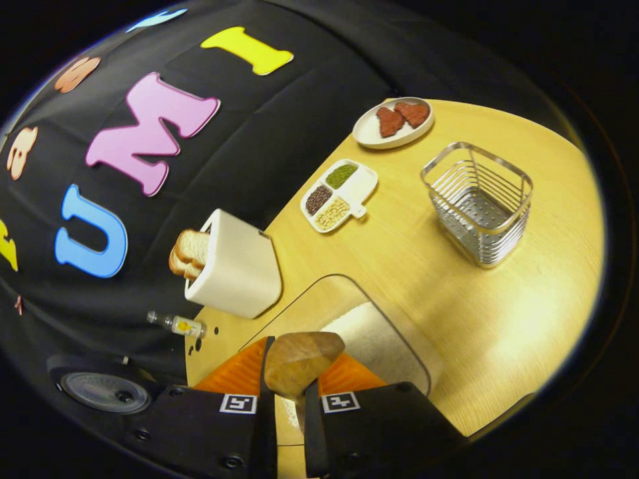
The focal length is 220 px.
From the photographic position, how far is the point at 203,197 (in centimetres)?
53.9

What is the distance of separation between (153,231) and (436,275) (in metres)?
0.70

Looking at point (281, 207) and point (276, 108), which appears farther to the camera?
point (281, 207)

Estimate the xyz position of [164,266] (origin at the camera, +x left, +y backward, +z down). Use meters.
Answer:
(0.500, -0.559, 0.099)

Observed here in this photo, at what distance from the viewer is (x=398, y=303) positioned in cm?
24.8

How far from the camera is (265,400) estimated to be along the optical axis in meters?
0.06

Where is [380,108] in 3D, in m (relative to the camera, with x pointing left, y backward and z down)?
(-0.173, -0.438, -0.381)

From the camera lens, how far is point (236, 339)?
1.386 feet

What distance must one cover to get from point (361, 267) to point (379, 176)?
0.20 meters

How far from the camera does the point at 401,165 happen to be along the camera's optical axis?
35.2 cm

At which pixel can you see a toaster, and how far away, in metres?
[235, 265], 0.332 metres

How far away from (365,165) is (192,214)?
49.6 cm

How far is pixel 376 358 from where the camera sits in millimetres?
214

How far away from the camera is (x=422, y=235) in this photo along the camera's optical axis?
0.891 feet

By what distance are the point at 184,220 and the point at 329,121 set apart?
58.2cm

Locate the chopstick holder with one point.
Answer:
(478, 203)

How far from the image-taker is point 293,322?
33.7 cm

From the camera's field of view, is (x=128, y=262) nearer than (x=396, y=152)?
No

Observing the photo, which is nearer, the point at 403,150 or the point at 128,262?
the point at 403,150
